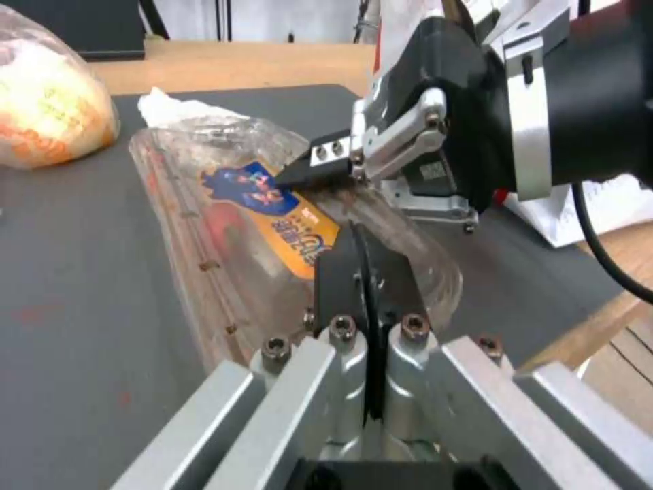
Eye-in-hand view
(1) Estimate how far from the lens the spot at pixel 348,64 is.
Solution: 62 centimeters
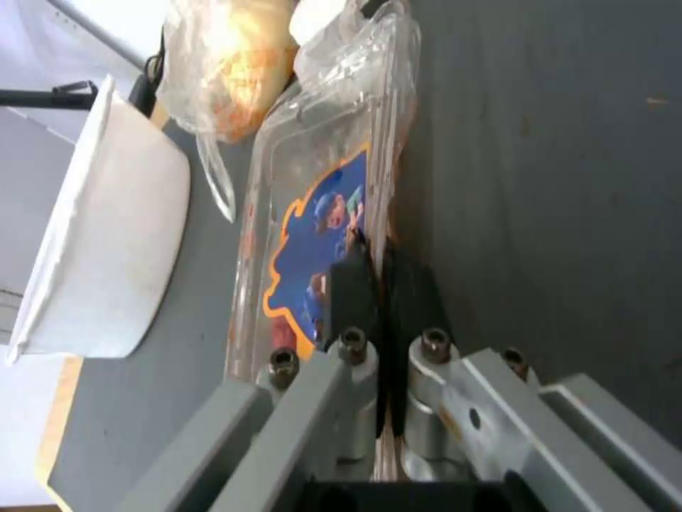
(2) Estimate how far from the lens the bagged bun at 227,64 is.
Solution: 25 centimeters
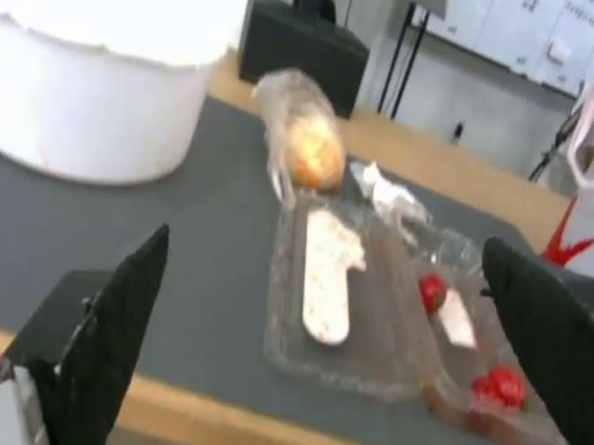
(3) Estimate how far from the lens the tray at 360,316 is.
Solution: 31 centimeters
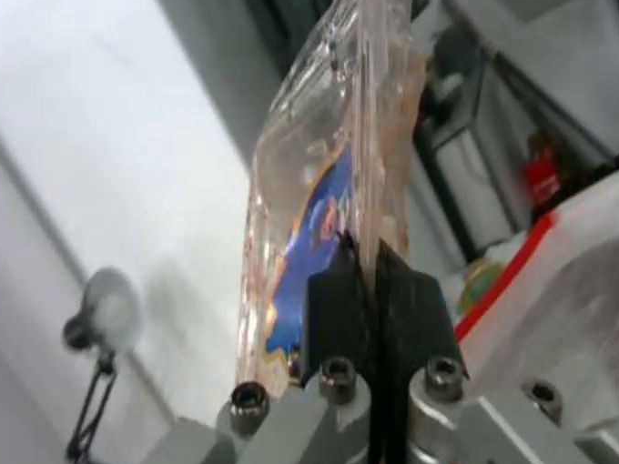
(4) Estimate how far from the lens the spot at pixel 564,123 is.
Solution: 271 centimeters
